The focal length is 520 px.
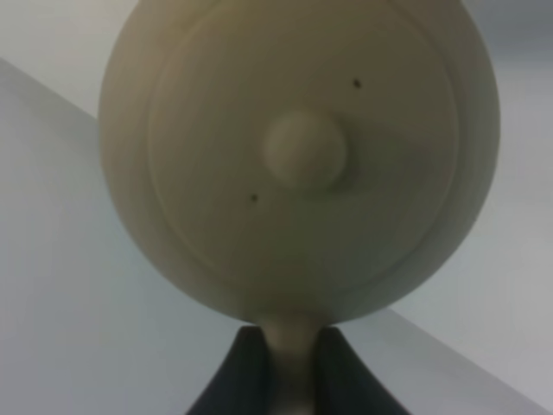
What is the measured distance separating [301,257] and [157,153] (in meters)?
0.035

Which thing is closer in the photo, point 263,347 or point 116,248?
point 263,347

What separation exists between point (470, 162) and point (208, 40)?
56 mm

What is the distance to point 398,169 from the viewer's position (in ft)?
0.331

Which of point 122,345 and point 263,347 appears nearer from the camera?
point 263,347

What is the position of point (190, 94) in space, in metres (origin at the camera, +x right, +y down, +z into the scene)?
(-0.017, -0.021, 0.096)

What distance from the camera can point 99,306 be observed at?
1.191 ft

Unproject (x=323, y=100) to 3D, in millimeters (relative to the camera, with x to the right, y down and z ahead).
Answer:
(8, -20, 95)

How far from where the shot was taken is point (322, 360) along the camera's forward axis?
102 mm

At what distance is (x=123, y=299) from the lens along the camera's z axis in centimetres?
36.4

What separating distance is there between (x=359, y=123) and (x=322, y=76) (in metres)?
0.011

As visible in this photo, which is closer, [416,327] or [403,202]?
[403,202]

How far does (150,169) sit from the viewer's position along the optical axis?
10.1 centimetres

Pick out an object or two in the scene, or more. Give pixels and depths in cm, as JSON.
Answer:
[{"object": "brown teapot", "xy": [298, 156], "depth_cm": 9.6}]

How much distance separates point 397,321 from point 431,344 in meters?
0.031

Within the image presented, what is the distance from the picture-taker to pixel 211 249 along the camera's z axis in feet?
0.347

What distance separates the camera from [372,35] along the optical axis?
0.094 meters

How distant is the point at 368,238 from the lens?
10.6 cm
